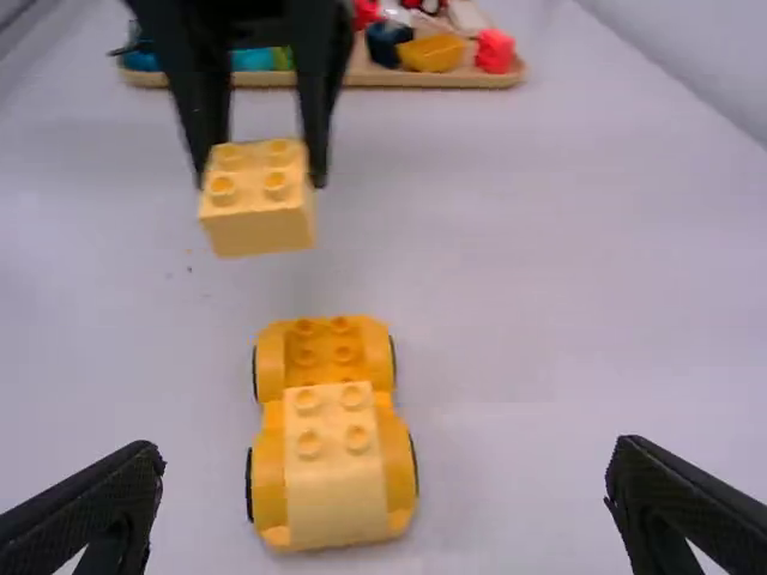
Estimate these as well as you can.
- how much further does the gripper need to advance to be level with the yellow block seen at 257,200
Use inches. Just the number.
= 2.8
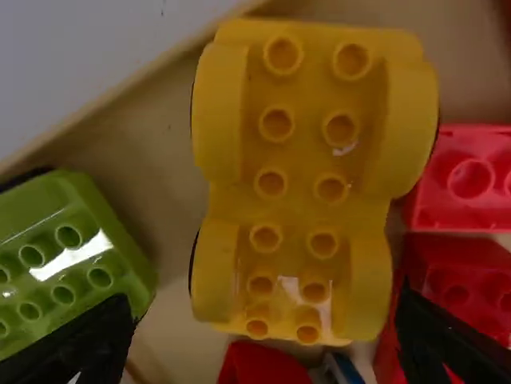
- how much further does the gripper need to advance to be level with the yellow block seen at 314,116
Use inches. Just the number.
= 0.3
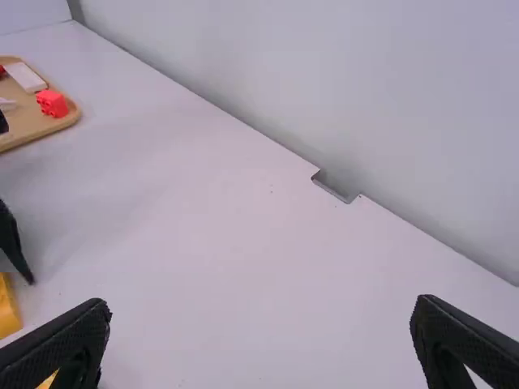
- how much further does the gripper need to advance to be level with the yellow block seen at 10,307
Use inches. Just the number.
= 5.3
